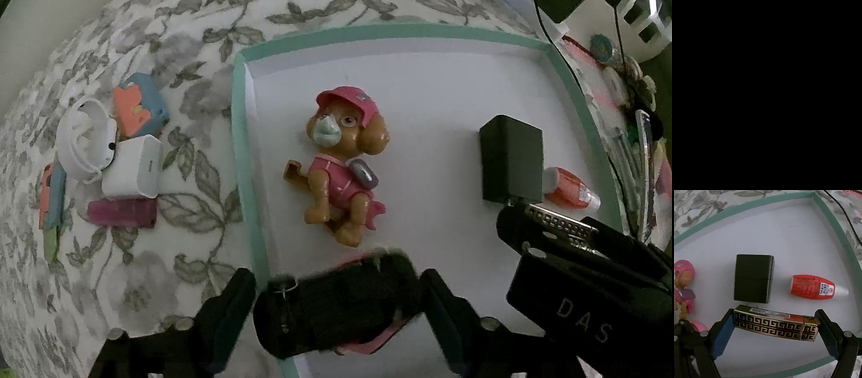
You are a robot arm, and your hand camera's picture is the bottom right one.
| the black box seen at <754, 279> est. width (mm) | 41 |
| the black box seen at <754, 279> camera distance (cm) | 12 |
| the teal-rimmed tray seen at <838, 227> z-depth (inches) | 5 |
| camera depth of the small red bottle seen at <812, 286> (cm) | 12 |
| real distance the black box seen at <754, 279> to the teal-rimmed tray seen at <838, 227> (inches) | 5 |
